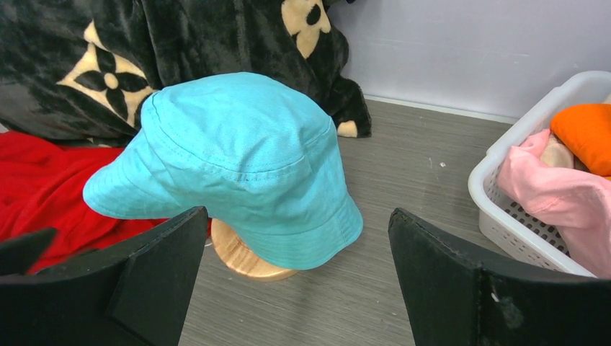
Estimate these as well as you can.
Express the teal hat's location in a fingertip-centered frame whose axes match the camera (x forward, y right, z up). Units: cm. 6.7, -4.5, 3.5
